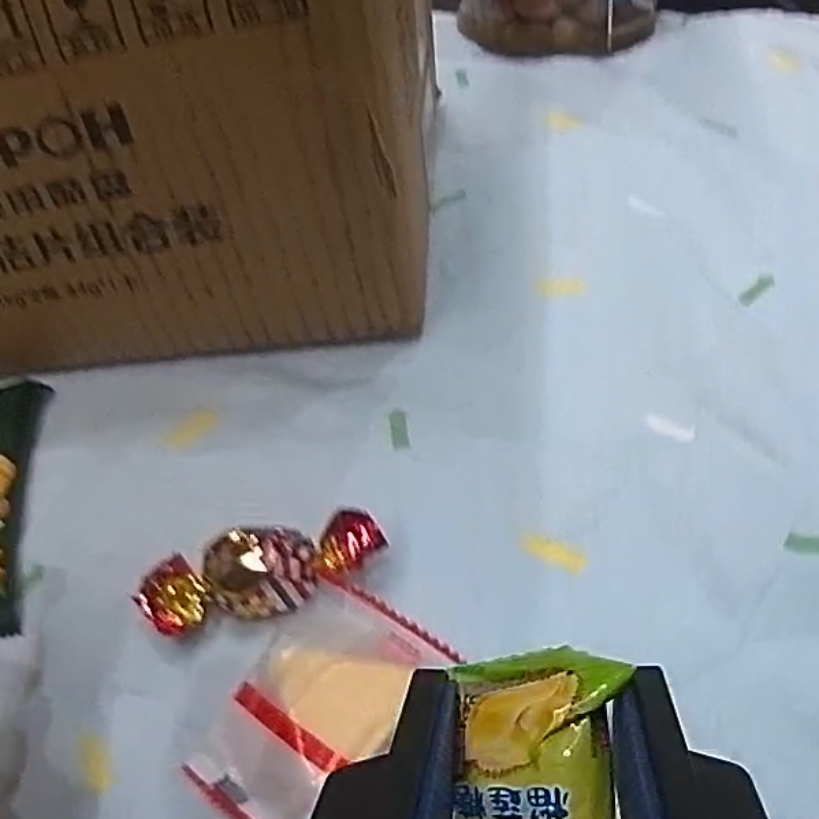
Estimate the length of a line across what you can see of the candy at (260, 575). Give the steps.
Real size ≈ 2.1 cm
Edge pixels: (250, 527), (270, 615)
Size in pixels = sqrt((270 - 250)^2 + (615 - 527)^2) = 90 px
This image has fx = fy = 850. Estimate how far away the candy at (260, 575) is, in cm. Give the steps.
Depth = focal length * real size / size in pixels = 850 * 2.1 / 90 = 19.8 cm
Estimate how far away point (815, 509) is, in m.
0.208
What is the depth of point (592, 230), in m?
0.274
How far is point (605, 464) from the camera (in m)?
0.218
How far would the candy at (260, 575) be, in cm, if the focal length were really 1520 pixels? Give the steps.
Depth = focal length * real size / size in pixels = 1520 * 2.1 / 90 = 35.5 cm
